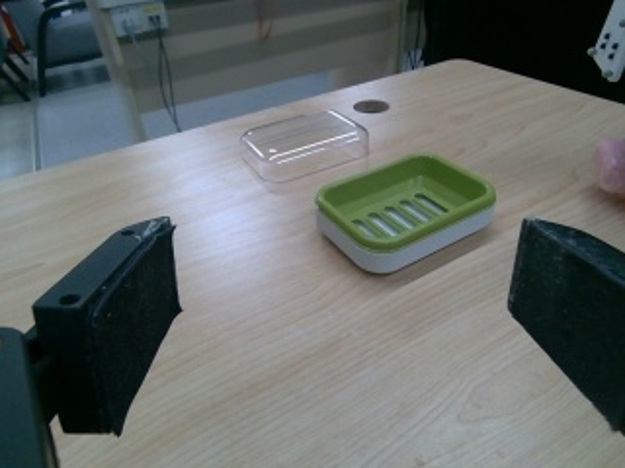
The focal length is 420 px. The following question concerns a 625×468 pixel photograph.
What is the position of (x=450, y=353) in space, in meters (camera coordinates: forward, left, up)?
(0.265, -0.086, -0.075)

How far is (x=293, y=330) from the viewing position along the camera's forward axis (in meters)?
0.286

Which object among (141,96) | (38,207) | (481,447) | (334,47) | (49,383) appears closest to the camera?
(49,383)

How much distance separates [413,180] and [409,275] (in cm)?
10.4

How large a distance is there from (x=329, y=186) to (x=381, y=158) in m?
0.143

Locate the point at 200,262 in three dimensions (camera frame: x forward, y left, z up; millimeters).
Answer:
(347, 93, -23)

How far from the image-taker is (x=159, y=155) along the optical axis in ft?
1.678

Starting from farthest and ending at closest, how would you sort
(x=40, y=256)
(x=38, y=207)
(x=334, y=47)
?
(x=334, y=47)
(x=38, y=207)
(x=40, y=256)

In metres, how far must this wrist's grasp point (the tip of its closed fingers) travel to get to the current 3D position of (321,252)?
0.238

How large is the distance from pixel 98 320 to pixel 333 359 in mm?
215

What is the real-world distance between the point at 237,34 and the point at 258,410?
53.17 inches

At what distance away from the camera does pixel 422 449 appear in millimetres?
220

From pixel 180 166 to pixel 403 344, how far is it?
333 mm

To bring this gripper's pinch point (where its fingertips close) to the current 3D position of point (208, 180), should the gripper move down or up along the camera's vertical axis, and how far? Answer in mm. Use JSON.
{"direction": "up", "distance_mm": 65}

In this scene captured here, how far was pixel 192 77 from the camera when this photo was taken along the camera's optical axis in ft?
4.463

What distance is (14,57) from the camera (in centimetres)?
286.8

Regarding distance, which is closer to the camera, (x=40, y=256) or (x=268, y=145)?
(x=40, y=256)

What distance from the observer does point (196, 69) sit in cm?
135.4

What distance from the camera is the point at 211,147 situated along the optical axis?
0.521 metres

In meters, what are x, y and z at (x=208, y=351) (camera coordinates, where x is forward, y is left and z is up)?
(0.275, 0.069, -0.077)

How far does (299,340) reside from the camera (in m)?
0.279

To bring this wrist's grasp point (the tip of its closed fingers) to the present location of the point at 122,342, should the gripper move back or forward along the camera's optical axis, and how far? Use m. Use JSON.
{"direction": "back", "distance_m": 0.039}

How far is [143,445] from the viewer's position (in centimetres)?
22.7

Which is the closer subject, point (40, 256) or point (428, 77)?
point (40, 256)

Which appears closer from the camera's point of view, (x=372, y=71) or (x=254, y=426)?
(x=254, y=426)

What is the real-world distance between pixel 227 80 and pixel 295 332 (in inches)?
51.24

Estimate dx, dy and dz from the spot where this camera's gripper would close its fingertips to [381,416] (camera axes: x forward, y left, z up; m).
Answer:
(0.122, -0.031, -0.095)
